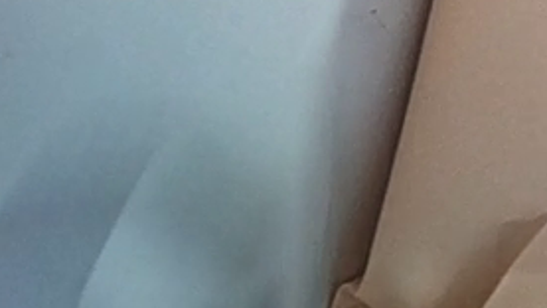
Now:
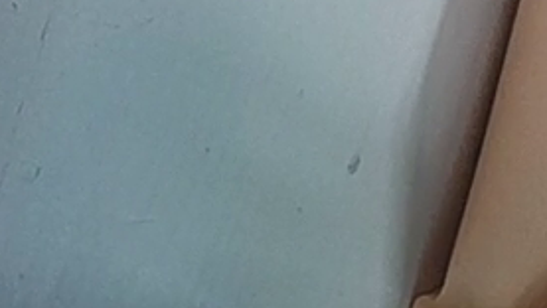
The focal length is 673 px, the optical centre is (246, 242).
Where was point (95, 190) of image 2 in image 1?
out of view
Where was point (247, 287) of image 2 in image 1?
[1, 33]
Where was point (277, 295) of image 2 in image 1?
[50, 65]
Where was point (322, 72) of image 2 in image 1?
out of view
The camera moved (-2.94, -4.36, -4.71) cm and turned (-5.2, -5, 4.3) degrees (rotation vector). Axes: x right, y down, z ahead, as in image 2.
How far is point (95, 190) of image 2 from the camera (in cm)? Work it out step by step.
In image 1: out of view, so can't triangulate
Depth by eye ≈ 10.4 cm
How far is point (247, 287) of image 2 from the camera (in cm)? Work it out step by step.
In image 1: (1, 33)
Lens distortion: too large to triangulate
Depth by eye ≈ 13.4 cm
